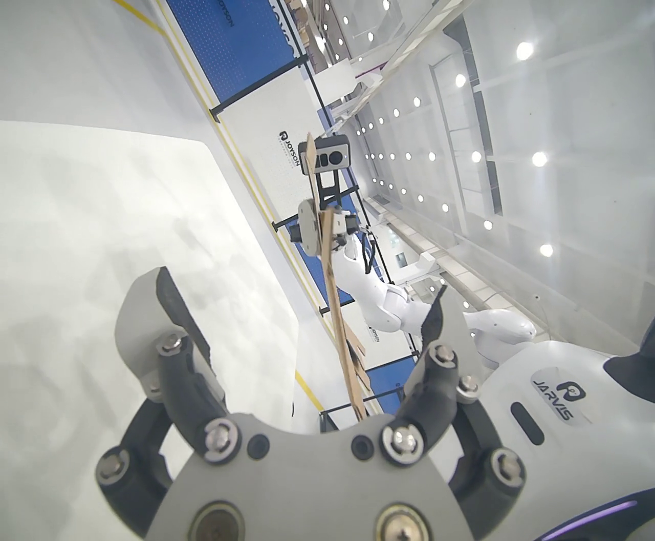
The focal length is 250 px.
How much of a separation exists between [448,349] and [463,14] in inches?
200.16

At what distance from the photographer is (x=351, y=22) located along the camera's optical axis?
4.329 meters

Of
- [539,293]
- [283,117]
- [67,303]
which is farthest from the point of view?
[539,293]

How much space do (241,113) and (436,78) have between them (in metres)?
3.662

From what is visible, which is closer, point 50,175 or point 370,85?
point 50,175

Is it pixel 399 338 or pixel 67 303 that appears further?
pixel 399 338

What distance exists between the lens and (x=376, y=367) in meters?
3.678

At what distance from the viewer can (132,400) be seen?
0.222 m

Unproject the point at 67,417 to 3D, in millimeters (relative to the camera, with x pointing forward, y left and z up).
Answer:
(168, 185, -107)

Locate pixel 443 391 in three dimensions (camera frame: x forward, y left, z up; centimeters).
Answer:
(6.8, -3.7, -3.3)

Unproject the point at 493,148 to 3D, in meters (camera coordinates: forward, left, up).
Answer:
(3.744, -2.881, 2.007)

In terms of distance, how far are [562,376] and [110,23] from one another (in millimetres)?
2723

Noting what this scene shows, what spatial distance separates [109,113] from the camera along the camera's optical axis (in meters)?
1.163

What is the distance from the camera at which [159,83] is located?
177.4 cm

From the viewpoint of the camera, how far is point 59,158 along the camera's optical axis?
231 mm

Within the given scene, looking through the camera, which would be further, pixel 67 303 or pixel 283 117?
pixel 283 117

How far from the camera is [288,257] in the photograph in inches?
130.34

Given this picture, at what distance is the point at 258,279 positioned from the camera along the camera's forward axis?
2.056 ft

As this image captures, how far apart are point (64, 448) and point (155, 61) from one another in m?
2.743

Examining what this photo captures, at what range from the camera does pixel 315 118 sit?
265.4 cm

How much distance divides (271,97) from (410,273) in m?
4.653

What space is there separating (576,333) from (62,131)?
5.620m

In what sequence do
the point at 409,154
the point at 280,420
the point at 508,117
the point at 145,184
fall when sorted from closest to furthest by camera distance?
the point at 145,184 < the point at 280,420 < the point at 508,117 < the point at 409,154
